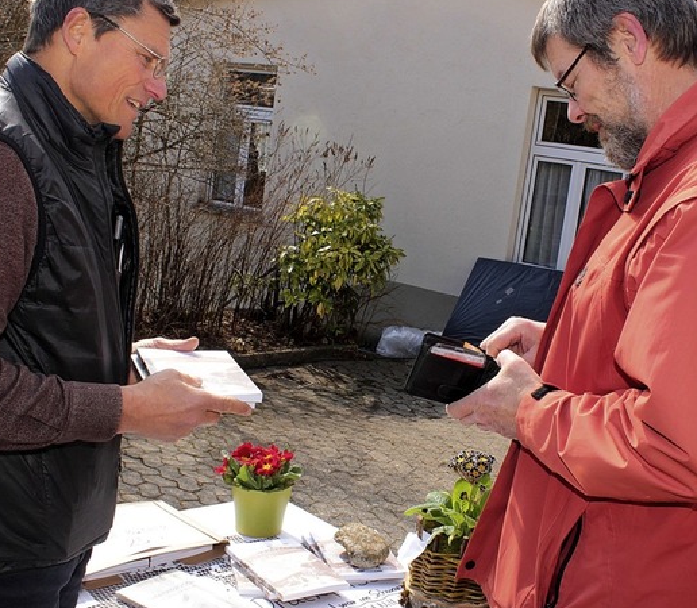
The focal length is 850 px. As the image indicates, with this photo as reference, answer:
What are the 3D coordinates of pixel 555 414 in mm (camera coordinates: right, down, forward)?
(379, 201, 1556)

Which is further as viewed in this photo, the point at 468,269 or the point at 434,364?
the point at 468,269

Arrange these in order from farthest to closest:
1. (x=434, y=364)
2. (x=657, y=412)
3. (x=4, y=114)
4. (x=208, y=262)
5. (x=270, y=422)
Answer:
(x=208, y=262)
(x=270, y=422)
(x=434, y=364)
(x=4, y=114)
(x=657, y=412)

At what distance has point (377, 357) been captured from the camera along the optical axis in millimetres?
9676

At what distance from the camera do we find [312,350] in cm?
910

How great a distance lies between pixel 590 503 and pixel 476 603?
28.5 inches

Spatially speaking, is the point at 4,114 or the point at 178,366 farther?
the point at 178,366

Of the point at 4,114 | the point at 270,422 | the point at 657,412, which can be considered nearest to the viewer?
the point at 657,412

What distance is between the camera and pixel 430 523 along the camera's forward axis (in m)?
2.42

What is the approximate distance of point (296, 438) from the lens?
6.42 metres

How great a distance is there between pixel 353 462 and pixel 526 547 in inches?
172

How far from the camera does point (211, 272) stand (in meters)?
8.75

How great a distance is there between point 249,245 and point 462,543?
23.2 ft

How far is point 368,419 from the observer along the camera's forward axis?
722 cm

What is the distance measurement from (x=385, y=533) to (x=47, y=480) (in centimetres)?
339

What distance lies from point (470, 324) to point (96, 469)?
7660mm

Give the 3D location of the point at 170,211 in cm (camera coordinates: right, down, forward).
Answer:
(-178, -93, 852)

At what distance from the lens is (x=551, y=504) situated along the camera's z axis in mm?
1693

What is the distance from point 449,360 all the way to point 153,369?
73cm

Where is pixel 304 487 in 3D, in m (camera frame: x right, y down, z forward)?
(-0.28, 1.17, 5.46)

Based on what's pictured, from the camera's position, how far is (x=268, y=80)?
429 inches

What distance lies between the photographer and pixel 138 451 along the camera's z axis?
18.7 ft

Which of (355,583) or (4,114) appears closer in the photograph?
(4,114)
